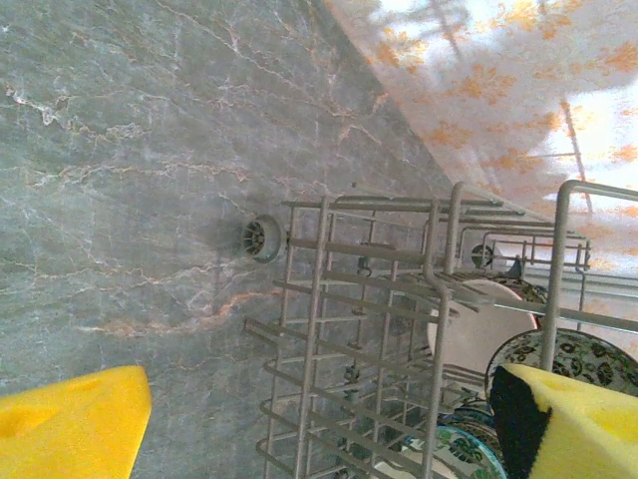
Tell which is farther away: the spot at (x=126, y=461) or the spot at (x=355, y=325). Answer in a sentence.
Looking at the spot at (x=126, y=461) and the spot at (x=355, y=325), the one further back is the spot at (x=355, y=325).
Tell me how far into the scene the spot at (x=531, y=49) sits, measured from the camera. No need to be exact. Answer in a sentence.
Measured from the camera, the spot at (x=531, y=49) is 34 cm away.
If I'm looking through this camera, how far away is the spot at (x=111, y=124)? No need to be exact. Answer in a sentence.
The range from the camera to the spot at (x=111, y=124) is 22 cm.
